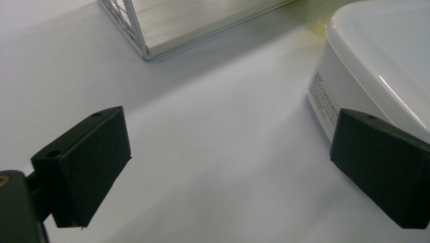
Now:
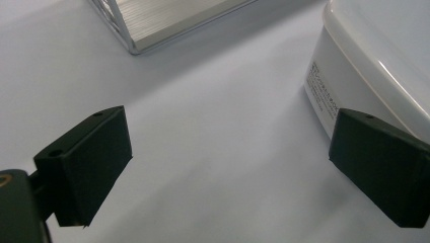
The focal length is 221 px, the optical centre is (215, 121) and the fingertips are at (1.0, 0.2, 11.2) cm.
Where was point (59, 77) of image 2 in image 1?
[74, 80]
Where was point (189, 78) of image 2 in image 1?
[198, 84]
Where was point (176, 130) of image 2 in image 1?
[183, 133]
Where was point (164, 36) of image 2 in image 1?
[177, 45]
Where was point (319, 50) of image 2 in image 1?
[323, 61]
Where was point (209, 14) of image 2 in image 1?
[219, 25]
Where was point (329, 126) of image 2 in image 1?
[330, 131]
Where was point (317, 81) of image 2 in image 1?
[320, 90]
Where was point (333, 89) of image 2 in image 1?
[334, 97]
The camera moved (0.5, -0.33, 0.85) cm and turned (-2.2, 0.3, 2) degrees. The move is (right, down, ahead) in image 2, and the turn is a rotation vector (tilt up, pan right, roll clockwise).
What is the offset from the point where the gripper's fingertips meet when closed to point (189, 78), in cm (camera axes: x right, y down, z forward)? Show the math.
Match in image 1: (198, 84)
Lens distortion: small
Corrected for the turn = (198, 84) rotated by (2.2, -0.3, -2) degrees = (195, 76)
Shift in x = 195 - 189 = 6 px, too small to triangulate
Depth ~ 17.5 cm
Right of the camera = (x - centre x) * depth / focal length = (189 - 215) * 17.5 / 221 = -2.1 cm
Down from the camera = (y - centre y) * depth / focal length = (78 - 121) * 17.5 / 221 = -3.4 cm
From the fingertips = (right, down, depth) - fingertips = (-2.1, -3.4, 17.5) - (1.0, 0.2, 11.2) = (-3.1, -3.6, 6.3) cm
Is that point where the fingertips would close? no
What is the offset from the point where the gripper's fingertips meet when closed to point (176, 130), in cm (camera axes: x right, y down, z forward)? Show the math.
Match in image 1: (183, 133)
Lens distortion: small
Corrected for the turn = (183, 133) rotated by (2.2, -0.3, -2) degrees = (182, 126)
Shift in x = 182 - 176 = 6 px, too small to triangulate
Depth ~ 14.9 cm
Right of the camera = (x - centre x) * depth / focal length = (176 - 215) * 14.9 / 221 = -2.6 cm
Down from the camera = (y - centre y) * depth / focal length = (130 - 121) * 14.9 / 221 = 0.6 cm
From the fingertips = (right, down, depth) - fingertips = (-2.6, 0.6, 14.9) - (1.0, 0.2, 11.2) = (-3.6, 0.4, 3.7) cm
Is that point where the fingertips would close? no
